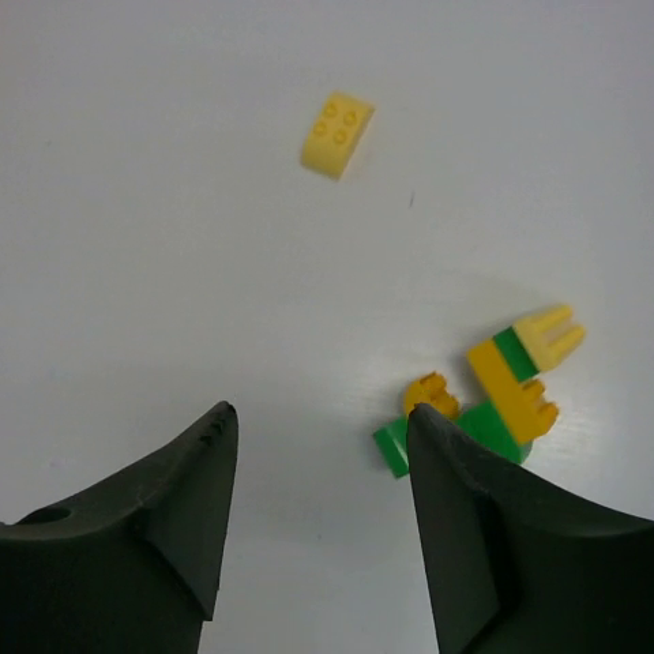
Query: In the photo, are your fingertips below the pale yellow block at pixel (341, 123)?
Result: Yes.
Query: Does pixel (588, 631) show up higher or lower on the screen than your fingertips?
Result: In the photo, pixel (588, 631) appears lower than the fingertips.
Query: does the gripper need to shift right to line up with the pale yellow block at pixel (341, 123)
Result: yes
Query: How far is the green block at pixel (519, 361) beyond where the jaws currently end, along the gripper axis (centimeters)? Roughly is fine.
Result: It's 11 centimeters.
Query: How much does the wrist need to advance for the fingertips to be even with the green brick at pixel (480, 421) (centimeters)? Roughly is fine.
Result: 9 centimeters or so.
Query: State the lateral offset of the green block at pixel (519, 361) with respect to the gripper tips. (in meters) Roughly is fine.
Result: 0.11 meters to the right.
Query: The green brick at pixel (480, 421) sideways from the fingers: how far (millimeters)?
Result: Looks like 95 millimeters to the right.
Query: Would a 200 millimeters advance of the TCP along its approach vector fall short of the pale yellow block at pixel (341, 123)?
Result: yes
